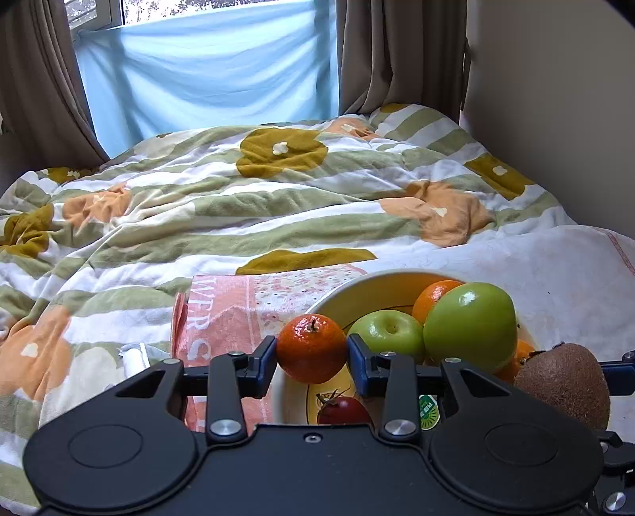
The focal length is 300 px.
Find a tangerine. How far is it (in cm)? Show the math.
Pixel: (312, 350)
Edges: (288, 322), (334, 375)
Apparent span = sqrt((334 - 288)^2 + (375 - 322)^2) = 70 px
Real span ≈ 3.4 cm
Distance = focal length * real span / apparent span = 300 * 3.4 / 70 = 14.6 cm
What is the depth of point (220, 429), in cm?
6.1
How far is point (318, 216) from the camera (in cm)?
62.2
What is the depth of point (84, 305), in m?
0.50
